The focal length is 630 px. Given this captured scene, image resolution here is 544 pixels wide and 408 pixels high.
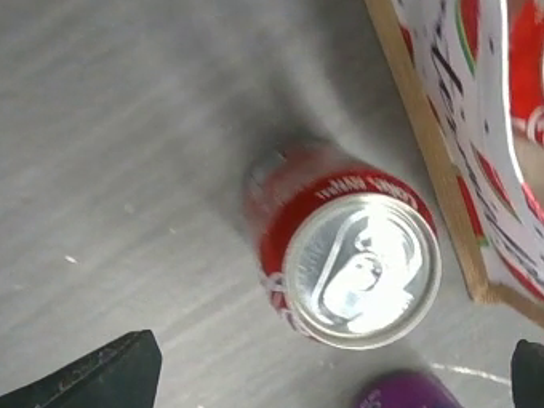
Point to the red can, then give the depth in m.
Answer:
(351, 266), 0.204 m

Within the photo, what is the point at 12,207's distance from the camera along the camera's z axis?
30.0 cm

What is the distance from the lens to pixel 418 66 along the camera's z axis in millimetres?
282

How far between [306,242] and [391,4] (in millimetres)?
148

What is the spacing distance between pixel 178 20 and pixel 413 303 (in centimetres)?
16.6

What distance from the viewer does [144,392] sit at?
14.2 cm

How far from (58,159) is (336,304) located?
0.157 metres

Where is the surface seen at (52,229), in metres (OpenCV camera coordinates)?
(-0.102, 0.013, 0.304)

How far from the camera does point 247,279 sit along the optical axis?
321 mm

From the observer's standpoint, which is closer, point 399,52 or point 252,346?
point 399,52

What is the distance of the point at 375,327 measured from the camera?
211mm

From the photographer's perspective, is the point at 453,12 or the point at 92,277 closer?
the point at 453,12

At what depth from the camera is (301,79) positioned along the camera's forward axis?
0.999ft

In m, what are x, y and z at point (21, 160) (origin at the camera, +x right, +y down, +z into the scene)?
(-0.111, -0.018, 0.296)

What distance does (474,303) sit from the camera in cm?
34.2

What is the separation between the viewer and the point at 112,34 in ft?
0.953

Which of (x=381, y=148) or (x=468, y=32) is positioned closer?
(x=468, y=32)

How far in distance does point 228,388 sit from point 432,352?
11.7cm
